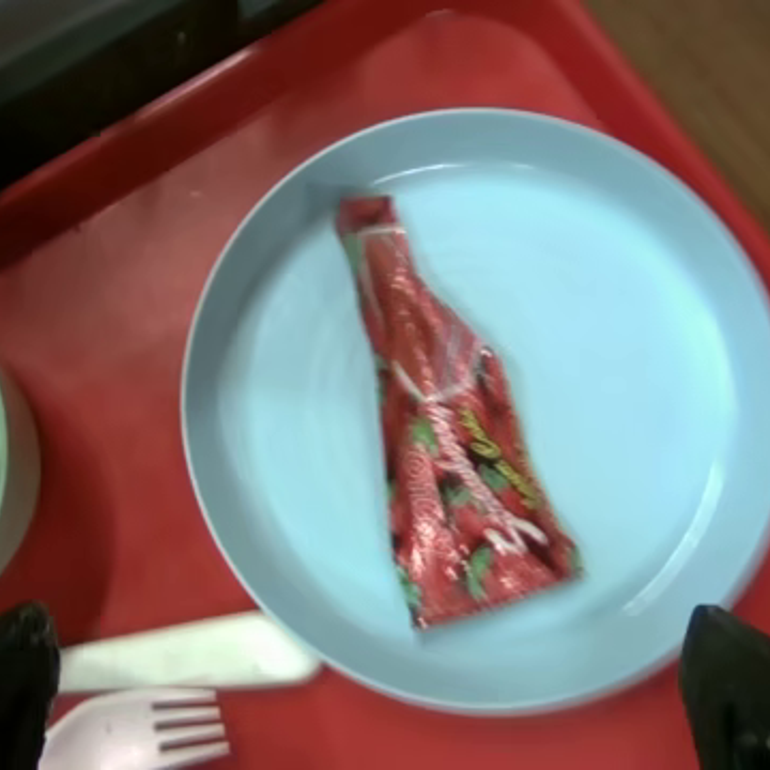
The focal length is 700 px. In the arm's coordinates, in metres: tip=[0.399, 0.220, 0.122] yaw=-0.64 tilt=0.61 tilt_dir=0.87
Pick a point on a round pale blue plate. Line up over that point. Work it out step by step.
Round pale blue plate: pixel (580, 257)
Going straight down, the gripper lands at: (350, 565)
Gap right in the image ≈ 0.076 m
Gap up in the image ≈ 0.101 m
Image right, in the arm's axes = (cos(yaw), sin(yaw)) = (cos(-0.64), sin(-0.64)) = (0.802, -0.597)
Image up, in the arm's axes = (-sin(yaw), cos(yaw)) = (0.597, 0.802)
Move = gap right × image right + gap up × image up = 0.076 × (0.802, -0.597) + 0.101 × (0.597, 0.802) = (0.121, 0.036) m
New position = tip + move = (0.399, 0.220) + (0.121, 0.036) = (0.520, 0.256) m
Distance to move = √(0.121² + 0.036²) = 0.126 m
Lined up before the move (within 0.02 m)? 0.126 ≥ 0.02, so no
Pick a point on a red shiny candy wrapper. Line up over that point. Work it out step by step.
Red shiny candy wrapper: pixel (486, 548)
Going straight down, the gripper lands at: (350, 565)
Gap right in the image ≈ 0.041 m
Gap up in the image ≈ 0.005 m
Image right, in the arm's axes = (cos(yaw), sin(yaw)) = (cos(-0.64), sin(-0.64)) = (0.802, -0.597)
Image up, in the arm's axes = (-sin(yaw), cos(yaw)) = (0.597, 0.802)
Move = gap right × image right + gap up × image up = 0.041 × (0.802, -0.597) + 0.005 × (0.597, 0.802) = (0.036, -0.020) m
New position = tip + move = (0.399, 0.220) + (0.036, -0.020) = (0.435, 0.200) m
Distance to move = √(0.036² + (-0.020)²) = 0.041 m
Lined up before the move (within 0.02 m)? 0.041 ≥ 0.02, so no
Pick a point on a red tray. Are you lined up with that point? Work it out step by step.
Red tray: pixel (71, 264)
Going straight down, the gripper lands at: (350, 565)
Gap right in the image ≈ -0.097 m
Gap up in the image ≈ 0.099 m
Image right, in the arm's axes = (cos(yaw), sin(yaw)) = (cos(-0.64), sin(-0.64)) = (0.802, -0.597)
Image up, in the arm's axes = (-sin(yaw), cos(yaw)) = (0.597, 0.802)
Move = gap right × image right + gap up × image up = -0.097 × (0.802, -0.597) + 0.099 × (0.597, 0.802) = (-0.019, 0.137) m
New position = tip + move = (0.399, 0.220) + (-0.019, 0.137) = (0.380, 0.357) m
Distance to move = √((-0.019)² + 0.137²) = 0.138 m
Lined up (within 0.02 m)? 0.138 ≥ 0.02, so no
